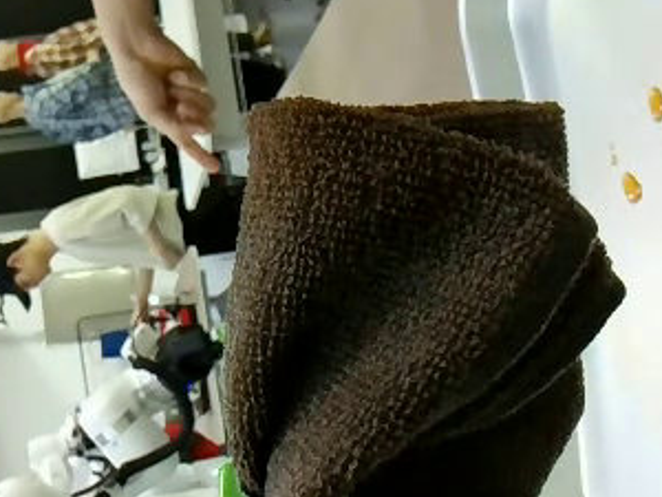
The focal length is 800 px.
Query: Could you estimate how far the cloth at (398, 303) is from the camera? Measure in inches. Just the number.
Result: 4.5
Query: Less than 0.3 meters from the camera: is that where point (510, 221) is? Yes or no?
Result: Yes.
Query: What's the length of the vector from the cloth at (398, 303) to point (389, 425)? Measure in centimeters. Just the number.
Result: 1.7
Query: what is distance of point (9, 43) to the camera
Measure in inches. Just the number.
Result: 185.6
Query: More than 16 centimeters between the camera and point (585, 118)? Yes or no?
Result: Yes.
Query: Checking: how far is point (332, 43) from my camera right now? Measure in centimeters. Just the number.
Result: 80.6
